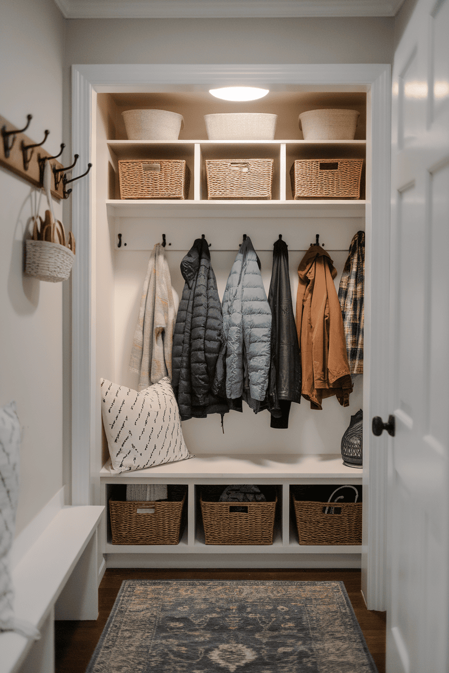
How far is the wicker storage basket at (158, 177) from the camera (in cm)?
272.1
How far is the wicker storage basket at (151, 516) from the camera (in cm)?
264.5
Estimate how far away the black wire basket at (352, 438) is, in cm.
273.4
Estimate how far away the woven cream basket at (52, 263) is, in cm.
172.7
